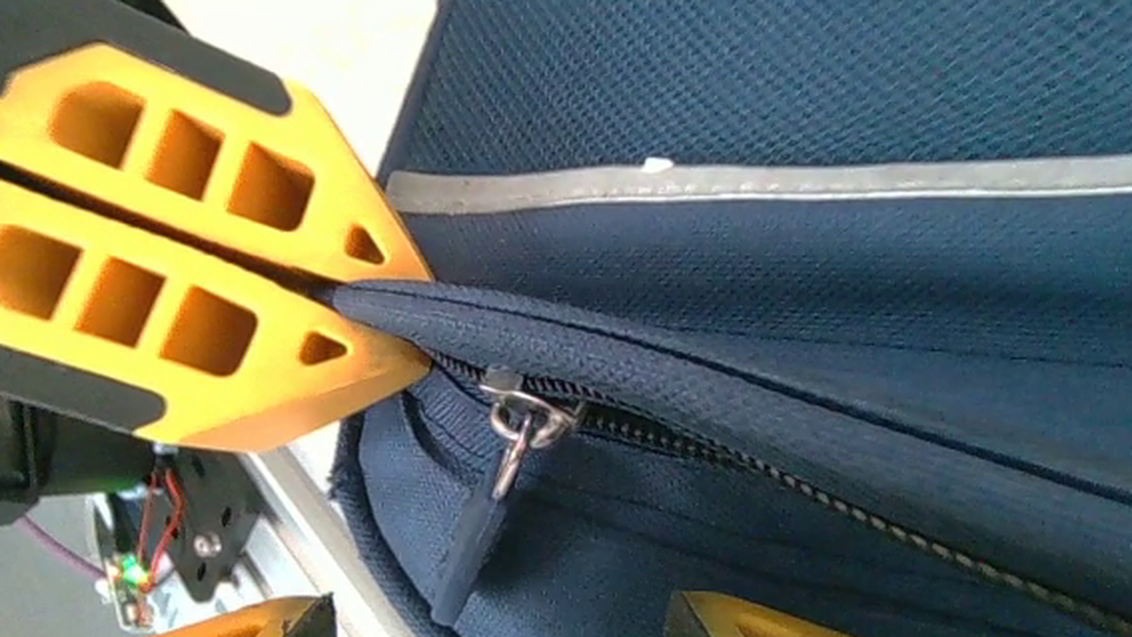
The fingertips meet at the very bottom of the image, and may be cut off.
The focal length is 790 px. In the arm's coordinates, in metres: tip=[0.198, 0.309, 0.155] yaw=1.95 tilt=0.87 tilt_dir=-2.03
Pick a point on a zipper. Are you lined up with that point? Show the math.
Zipper: at (542, 396)
Where the gripper would land if lowered vertically: (598, 603)
Error right in the image: about 0.005 m, after correcting for the viewing angle (in raw pixels, the point is left of the landing spot)
Error up in the image: about 0.027 m
Image right, in the arm's axes = (cos(yaw), sin(yaw)) = (cos(1.95), sin(1.95)) = (-0.370, 0.929)
Image up, in the arm's axes = (-sin(yaw), cos(yaw)) = (-0.929, -0.370)
Move = error right * image right + error up * image up = 0.005 * (-0.370, 0.929) + 0.027 * (-0.929, -0.370) = (-0.027, -0.005) m
New position = tip + move = (0.198, 0.309) + (-0.027, -0.005) = (0.171, 0.304) m
Distance to move = sqrt((-0.027)^2 + (-0.005)^2) = 0.027 m
Lined up (within 0.02 m)? 0.027 >= 0.02, so no
